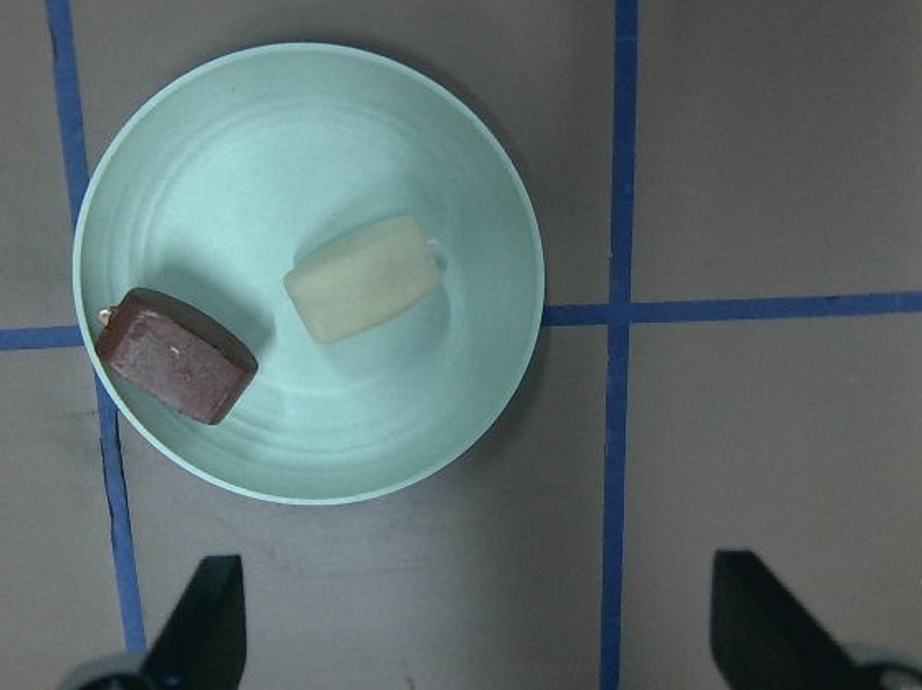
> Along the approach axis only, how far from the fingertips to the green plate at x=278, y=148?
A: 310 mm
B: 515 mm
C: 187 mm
C
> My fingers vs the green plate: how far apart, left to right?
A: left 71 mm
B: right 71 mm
A
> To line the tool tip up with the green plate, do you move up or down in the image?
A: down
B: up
B
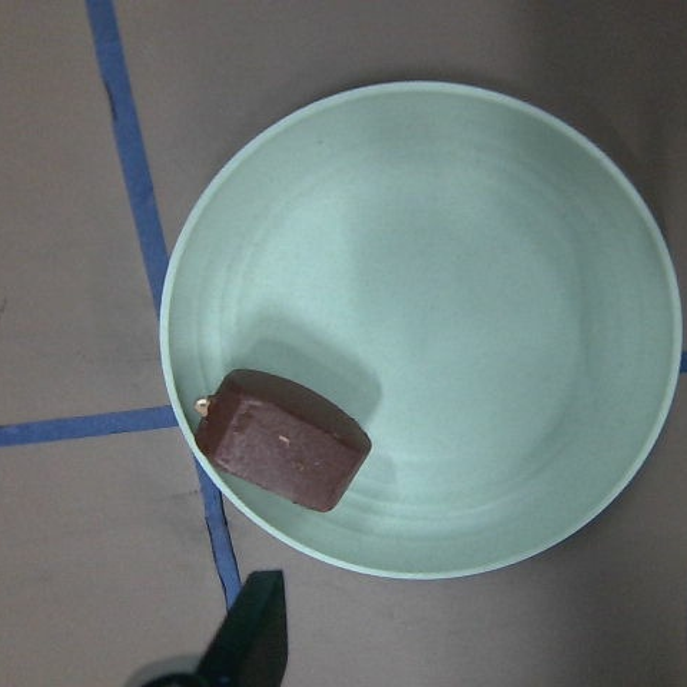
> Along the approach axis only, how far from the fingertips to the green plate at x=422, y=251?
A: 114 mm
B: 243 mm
A
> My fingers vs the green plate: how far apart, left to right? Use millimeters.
Left 16 mm
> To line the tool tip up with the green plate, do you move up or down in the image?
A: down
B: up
B
